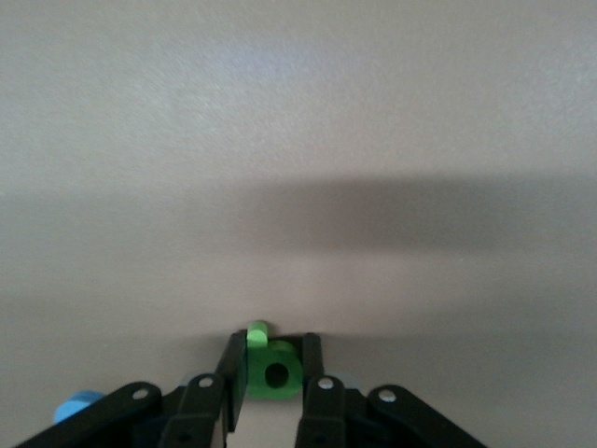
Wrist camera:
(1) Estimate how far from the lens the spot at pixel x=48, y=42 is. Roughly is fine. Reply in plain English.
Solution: Measured from the camera, the spot at pixel x=48, y=42 is 6 inches away.
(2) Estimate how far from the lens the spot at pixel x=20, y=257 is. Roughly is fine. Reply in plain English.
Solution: Measured from the camera, the spot at pixel x=20, y=257 is 6 inches away.
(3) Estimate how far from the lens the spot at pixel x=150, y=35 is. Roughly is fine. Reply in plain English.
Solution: Measured from the camera, the spot at pixel x=150, y=35 is 5 inches away.
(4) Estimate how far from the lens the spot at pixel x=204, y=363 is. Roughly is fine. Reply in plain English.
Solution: Measured from the camera, the spot at pixel x=204, y=363 is 6 inches away.
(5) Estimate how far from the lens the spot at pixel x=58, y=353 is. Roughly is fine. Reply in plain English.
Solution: Measured from the camera, the spot at pixel x=58, y=353 is 7 inches away.
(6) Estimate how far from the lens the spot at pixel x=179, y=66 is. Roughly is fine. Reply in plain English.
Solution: Measured from the camera, the spot at pixel x=179, y=66 is 5 inches away.
